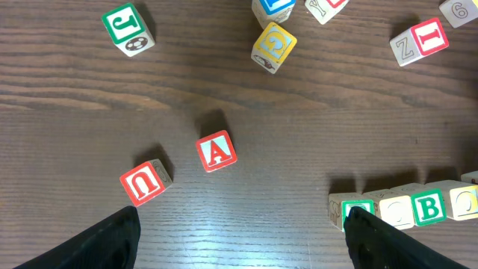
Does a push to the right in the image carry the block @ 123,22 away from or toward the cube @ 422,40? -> Toward.
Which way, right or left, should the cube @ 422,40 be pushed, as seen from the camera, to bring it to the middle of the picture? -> Left.
